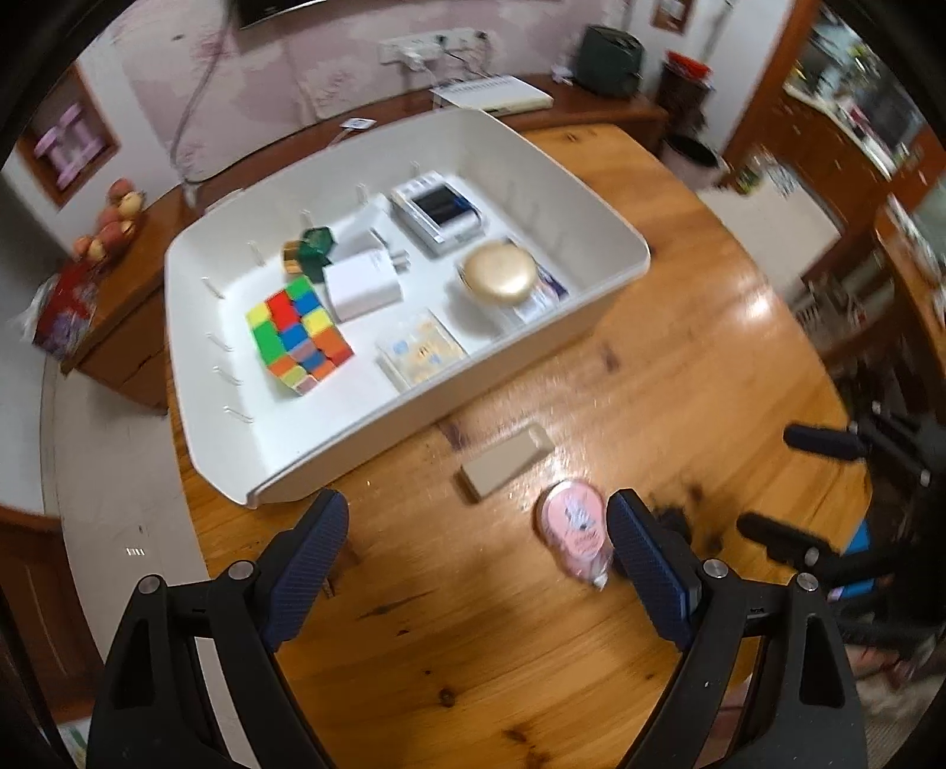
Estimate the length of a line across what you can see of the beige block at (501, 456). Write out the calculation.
True size ≈ 2.5 cm
Edge pixels: (493, 443), (516, 478)
Apparent size = sqrt((516 - 493)^2 + (478 - 443)^2) = 42 px
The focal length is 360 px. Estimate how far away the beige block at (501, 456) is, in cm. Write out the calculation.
Depth = focal length * true size / apparent size = 360 * 2.5 / 42 = 21.4 cm
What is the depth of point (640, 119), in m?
0.99
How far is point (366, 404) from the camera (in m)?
0.26
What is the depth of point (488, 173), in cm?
31.5
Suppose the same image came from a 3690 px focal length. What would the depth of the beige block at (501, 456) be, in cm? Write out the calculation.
Depth = focal length * true size / apparent size = 3690 * 2.5 / 42 = 219.6 cm
